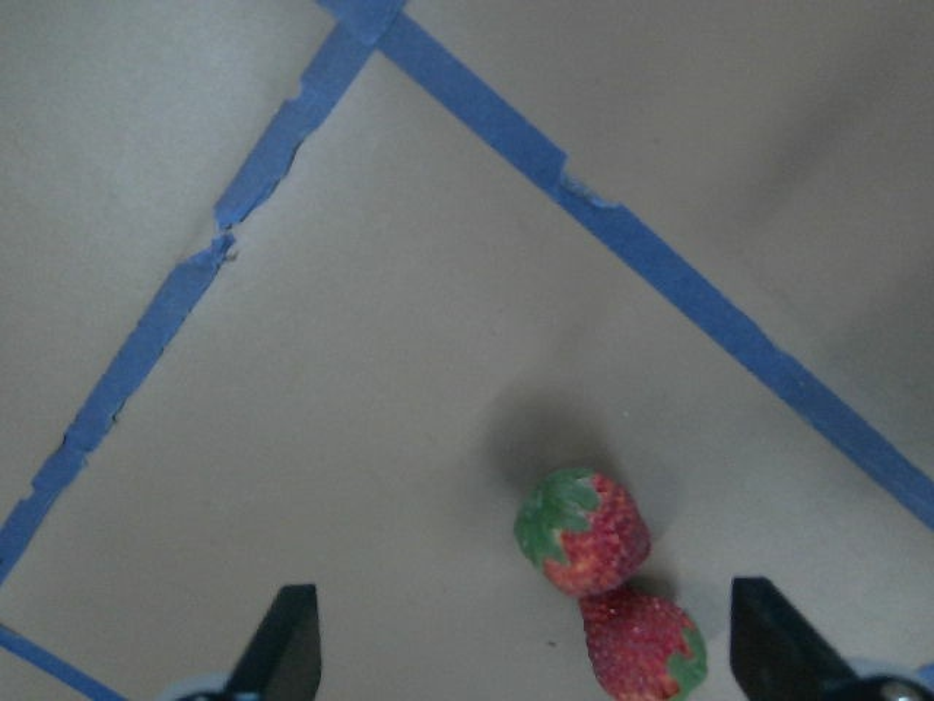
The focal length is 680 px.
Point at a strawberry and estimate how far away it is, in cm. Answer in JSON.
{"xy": [581, 532], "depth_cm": 16.6}
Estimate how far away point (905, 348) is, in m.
0.17
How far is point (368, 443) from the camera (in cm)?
19.0
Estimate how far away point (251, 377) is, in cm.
18.5
